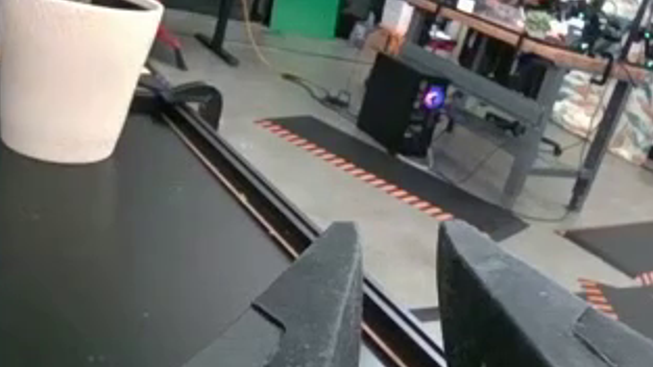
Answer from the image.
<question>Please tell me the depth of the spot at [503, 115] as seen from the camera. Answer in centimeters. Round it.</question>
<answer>Approximately 343 cm</answer>
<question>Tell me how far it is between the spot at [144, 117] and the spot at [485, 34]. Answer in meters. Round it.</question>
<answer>Approximately 2.68 m</answer>
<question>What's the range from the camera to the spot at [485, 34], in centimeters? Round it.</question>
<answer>Approximately 316 cm</answer>
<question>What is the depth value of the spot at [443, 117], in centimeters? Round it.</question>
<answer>Approximately 366 cm</answer>
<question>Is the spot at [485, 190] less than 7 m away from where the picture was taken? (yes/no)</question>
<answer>Yes</answer>
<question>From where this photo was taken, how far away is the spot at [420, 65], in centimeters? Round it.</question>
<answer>Approximately 353 cm</answer>
